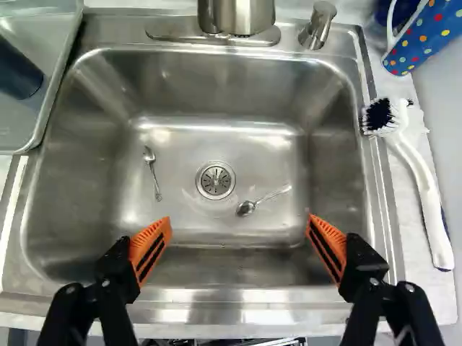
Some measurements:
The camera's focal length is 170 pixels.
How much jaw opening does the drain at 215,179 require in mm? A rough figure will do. 110
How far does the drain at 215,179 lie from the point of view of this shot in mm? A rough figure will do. 482
